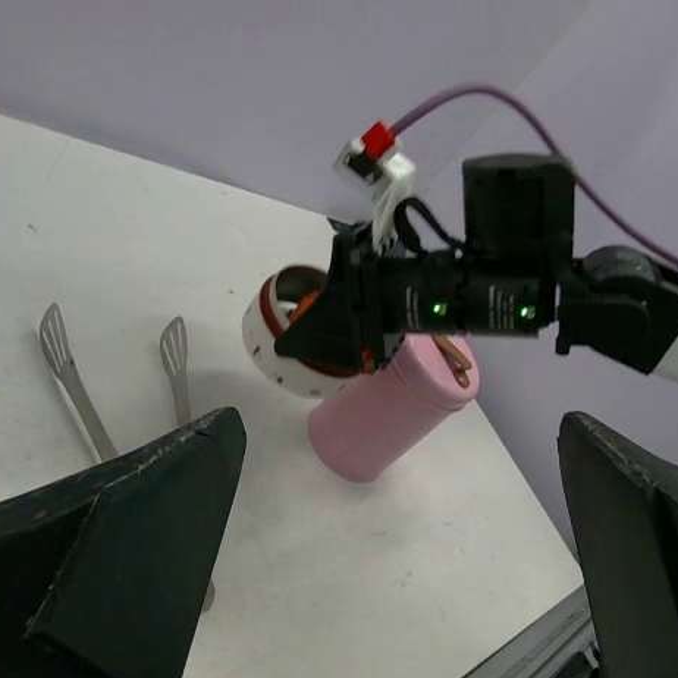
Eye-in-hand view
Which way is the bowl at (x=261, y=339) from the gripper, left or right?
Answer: left
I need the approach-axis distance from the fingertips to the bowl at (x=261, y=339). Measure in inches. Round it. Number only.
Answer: 9
